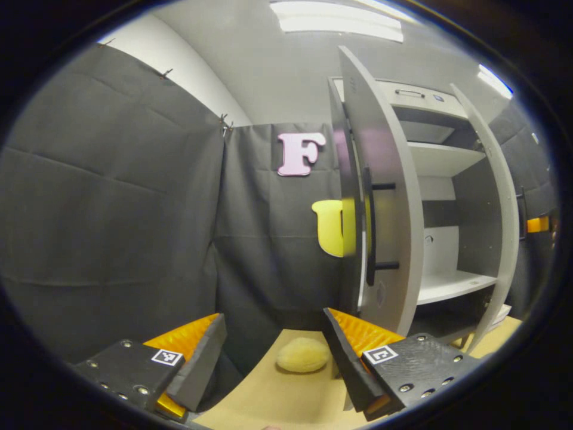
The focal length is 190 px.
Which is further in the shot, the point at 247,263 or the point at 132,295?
the point at 247,263

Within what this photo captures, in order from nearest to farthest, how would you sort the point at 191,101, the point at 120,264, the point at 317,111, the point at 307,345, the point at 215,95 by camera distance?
1. the point at 120,264
2. the point at 307,345
3. the point at 191,101
4. the point at 215,95
5. the point at 317,111

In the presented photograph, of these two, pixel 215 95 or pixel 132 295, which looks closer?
pixel 132 295

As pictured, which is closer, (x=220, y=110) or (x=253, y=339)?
(x=253, y=339)

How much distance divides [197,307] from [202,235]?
1.346 ft

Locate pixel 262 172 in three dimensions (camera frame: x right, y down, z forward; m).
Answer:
(-0.131, -0.274, 1.048)

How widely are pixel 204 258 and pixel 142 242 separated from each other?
378 mm

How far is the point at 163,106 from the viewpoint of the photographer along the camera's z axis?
0.610m

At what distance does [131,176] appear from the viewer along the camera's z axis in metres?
0.503

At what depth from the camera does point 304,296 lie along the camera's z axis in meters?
0.873

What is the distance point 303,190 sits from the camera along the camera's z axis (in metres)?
0.996

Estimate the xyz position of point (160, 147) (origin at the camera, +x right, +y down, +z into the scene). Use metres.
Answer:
(-0.527, -0.329, 0.634)

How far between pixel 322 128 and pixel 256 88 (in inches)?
71.07

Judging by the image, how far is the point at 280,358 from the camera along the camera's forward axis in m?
0.451

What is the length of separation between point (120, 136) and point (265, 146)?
825 mm

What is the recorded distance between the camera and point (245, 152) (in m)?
1.095

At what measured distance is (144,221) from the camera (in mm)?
560

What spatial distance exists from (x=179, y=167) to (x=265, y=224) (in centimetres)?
53.1

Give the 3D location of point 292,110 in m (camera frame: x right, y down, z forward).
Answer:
(0.123, -1.877, 2.604)

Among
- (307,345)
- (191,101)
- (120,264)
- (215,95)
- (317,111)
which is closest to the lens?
(120,264)

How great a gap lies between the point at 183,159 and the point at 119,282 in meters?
0.669

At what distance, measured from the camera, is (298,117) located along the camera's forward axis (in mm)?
2807

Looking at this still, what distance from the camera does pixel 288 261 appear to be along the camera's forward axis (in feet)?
3.001
